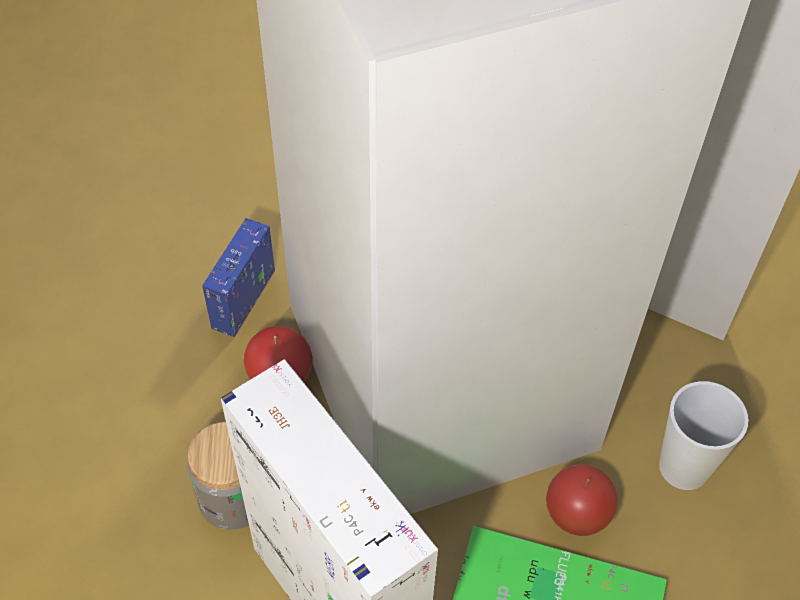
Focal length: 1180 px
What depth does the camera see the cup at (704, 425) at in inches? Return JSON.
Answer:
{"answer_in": 42.2}
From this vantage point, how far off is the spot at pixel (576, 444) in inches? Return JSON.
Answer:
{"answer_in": 42.2}
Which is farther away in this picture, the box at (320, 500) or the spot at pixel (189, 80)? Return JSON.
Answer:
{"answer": "spot at pixel (189, 80)"}
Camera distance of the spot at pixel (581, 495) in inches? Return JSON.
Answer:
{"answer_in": 40.0}
